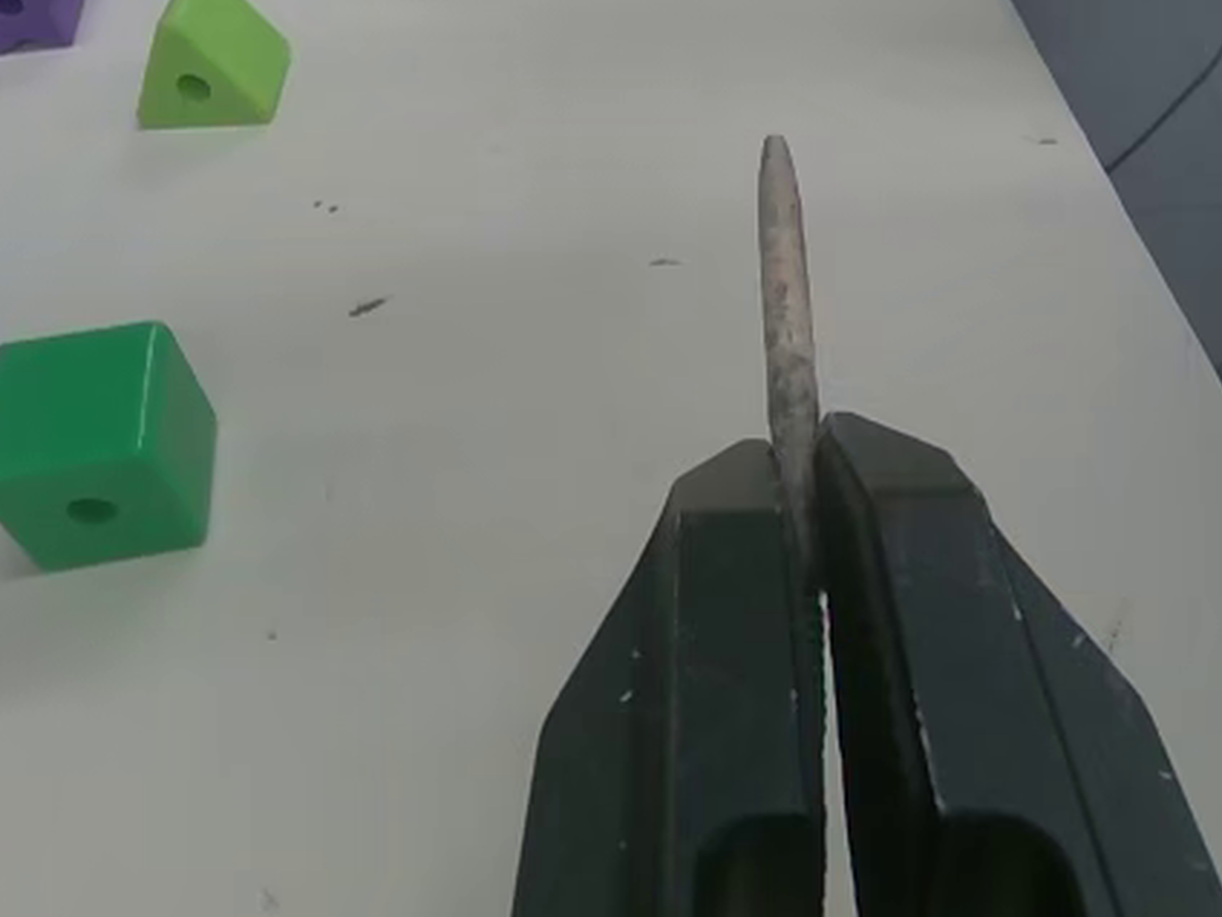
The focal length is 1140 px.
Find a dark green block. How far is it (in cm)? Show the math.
Pixel: (96, 436)
Edge pixels: (72, 332), (108, 560)
Apparent span = sqrt((108 - 72)^2 + (560 - 332)^2) = 231 px
Real span ≈ 4.0 cm
Distance = focal length * real span / apparent span = 1140 * 4.0 / 231 = 19.7 cm
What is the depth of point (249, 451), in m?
0.21
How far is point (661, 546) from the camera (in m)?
0.08
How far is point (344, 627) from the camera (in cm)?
18.9
